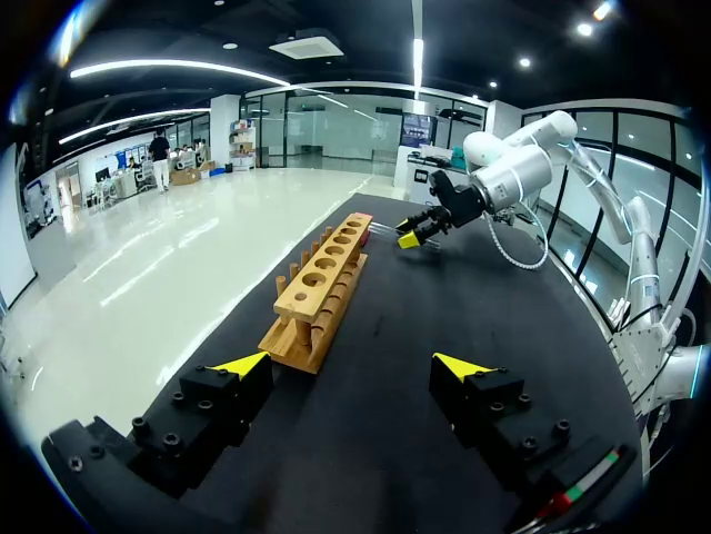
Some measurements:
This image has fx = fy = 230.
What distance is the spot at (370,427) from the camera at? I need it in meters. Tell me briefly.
0.18 metres from the camera.
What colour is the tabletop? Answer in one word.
Black
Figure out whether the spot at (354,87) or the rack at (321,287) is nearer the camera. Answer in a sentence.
The rack at (321,287) is nearer.
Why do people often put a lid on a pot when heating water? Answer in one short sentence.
A lid keeps heat in so the water boils faster.
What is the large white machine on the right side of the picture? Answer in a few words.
A robot arm
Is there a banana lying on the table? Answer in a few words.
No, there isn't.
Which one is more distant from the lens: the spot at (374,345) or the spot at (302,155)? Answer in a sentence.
The spot at (302,155), it's more distant.
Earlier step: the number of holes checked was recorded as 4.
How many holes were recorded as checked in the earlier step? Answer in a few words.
4 holes
